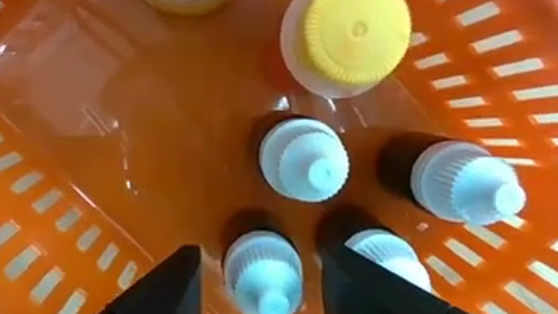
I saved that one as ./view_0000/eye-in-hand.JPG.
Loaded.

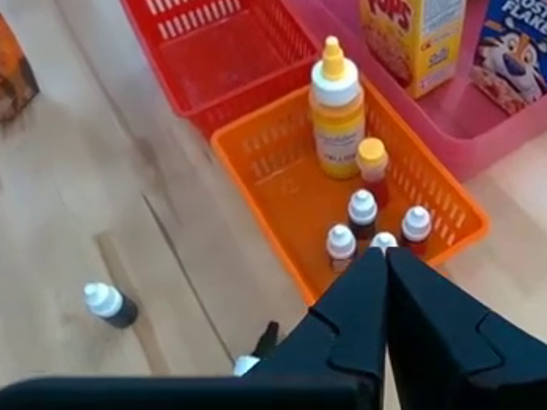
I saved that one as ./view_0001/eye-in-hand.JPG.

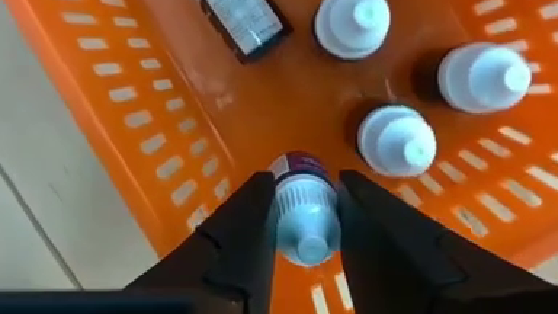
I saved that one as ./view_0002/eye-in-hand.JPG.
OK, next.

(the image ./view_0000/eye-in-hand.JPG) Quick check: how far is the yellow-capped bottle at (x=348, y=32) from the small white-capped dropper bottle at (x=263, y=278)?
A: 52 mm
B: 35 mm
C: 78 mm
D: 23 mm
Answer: A
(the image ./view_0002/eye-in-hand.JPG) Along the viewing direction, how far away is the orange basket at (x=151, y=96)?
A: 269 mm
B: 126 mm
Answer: B
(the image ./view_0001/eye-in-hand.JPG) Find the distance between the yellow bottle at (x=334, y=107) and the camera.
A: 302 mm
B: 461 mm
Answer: A
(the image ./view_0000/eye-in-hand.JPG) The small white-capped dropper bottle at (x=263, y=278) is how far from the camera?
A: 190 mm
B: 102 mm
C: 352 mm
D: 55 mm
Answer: B
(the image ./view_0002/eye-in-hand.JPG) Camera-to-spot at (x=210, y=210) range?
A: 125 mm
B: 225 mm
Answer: A
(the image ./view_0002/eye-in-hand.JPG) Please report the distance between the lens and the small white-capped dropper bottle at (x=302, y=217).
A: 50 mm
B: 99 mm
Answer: B
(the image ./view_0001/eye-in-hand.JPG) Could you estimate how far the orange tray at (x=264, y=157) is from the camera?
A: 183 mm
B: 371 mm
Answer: B
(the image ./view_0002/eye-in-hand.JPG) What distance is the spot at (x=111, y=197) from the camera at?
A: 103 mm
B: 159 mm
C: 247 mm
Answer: B
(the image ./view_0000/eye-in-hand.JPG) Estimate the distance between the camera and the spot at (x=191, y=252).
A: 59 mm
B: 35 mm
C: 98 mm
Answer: C
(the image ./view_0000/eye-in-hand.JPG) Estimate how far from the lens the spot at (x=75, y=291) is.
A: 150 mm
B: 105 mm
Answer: B
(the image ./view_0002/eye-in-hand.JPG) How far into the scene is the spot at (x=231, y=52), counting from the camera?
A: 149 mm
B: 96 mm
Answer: A
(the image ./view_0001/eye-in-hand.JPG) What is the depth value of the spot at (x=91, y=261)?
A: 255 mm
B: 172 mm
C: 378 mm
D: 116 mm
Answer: C
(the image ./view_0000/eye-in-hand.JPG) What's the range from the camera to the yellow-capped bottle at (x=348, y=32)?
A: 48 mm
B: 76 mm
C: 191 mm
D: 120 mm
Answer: B
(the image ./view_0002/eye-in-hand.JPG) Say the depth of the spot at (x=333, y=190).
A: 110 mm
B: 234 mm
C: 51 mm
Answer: A
